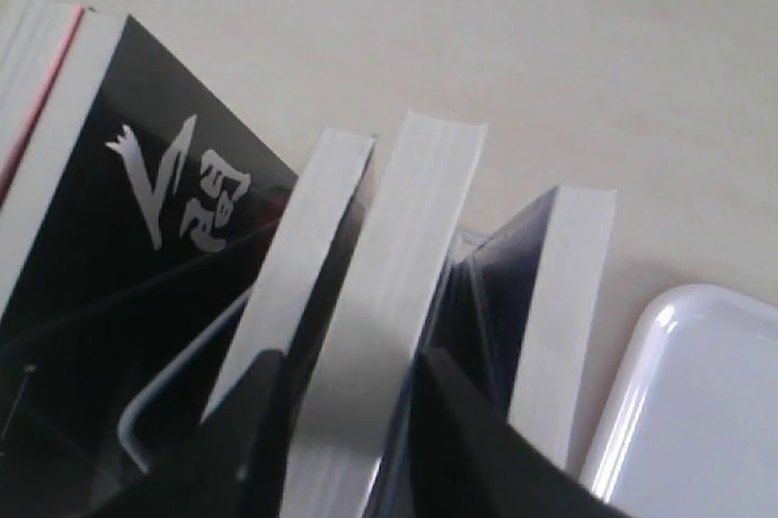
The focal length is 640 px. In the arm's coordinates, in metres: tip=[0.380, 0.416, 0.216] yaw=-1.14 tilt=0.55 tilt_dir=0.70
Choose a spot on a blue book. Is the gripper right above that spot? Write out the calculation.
Blue book: pixel (566, 290)
Going straight down, the gripper lands at: (354, 395)
Gap right in the image ~ 0.041 m
Gap up in the image ~ 0.020 m
Image right, in the arm's axes = (cos(yaw), sin(yaw)) = (cos(-1.14), sin(-1.14)) = (0.418, -0.909)
Image up, in the arm's axes = (-sin(yaw), cos(yaw)) = (0.909, 0.418)
Move = gap right * image right + gap up * image up = 0.041 * (0.418, -0.909) + 0.020 * (0.909, 0.418) = (0.035, -0.029) m
Target = tip + move = (0.380, 0.416) + (0.035, -0.029) = (0.415, 0.387) m
Length of the move = sqrt(0.035**2 + (-0.029)**2) = 0.045 m
Lined up (within 0.02 m)? 0.045 >= 0.02, so no
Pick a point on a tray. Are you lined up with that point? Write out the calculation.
Tray: pixel (699, 422)
Going straight down, the gripper lands at: (354, 395)
Gap right in the image ~ 0.131 m
Gap up in the image ~ -0.026 m
Image right, in the arm's axes = (cos(yaw), sin(yaw)) = (cos(-1.14), sin(-1.14)) = (0.418, -0.909)
Image up, in the arm's axes = (-sin(yaw), cos(yaw)) = (0.909, 0.418)
Move = gap right * image right + gap up * image up = 0.131 * (0.418, -0.909) + (-0.026) * (0.909, 0.418) = (0.031, -0.130) m
Target = tip + move = (0.380, 0.416) + (0.031, -0.130) = (0.411, 0.286) m
Length of the move = sqrt(0.031**2 + (-0.130)**2) = 0.134 m
Lined up (within 0.02 m)? 0.134 >= 0.02, so no
